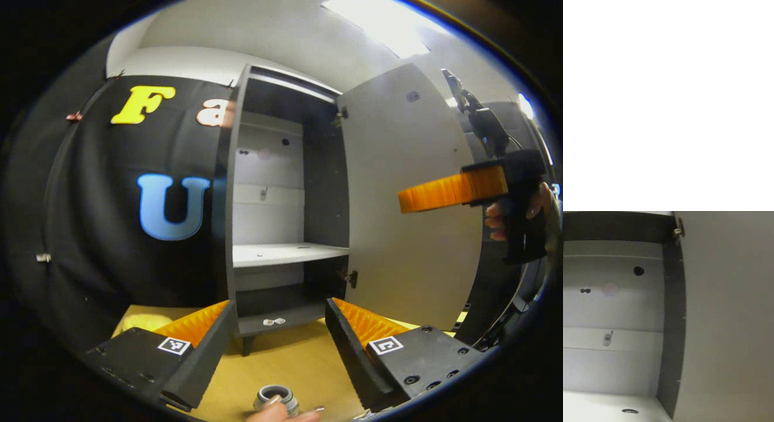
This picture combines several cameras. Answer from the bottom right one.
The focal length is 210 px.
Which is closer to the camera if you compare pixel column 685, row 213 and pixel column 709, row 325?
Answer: pixel column 709, row 325
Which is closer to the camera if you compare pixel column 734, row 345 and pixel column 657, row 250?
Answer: pixel column 734, row 345
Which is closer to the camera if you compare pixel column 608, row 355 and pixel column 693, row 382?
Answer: pixel column 693, row 382
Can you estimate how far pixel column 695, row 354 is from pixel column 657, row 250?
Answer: 497 mm
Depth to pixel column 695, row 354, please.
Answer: 365 mm
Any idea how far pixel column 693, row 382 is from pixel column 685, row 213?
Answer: 387 mm
